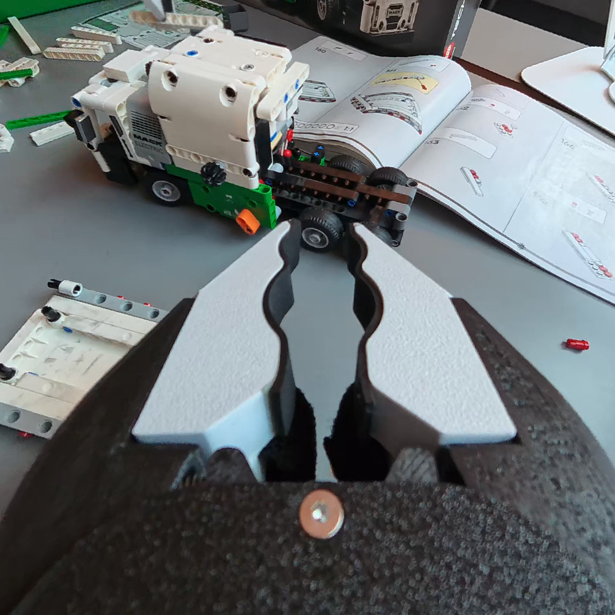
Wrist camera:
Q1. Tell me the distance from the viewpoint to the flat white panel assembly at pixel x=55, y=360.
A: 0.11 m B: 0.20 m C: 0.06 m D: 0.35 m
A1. B

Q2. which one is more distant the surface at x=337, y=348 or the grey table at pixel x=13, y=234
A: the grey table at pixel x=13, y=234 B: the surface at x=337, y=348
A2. A

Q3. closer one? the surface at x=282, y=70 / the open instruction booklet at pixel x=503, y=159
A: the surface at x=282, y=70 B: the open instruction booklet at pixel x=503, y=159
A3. A

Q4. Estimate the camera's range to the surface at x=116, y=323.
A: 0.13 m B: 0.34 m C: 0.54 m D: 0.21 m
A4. D

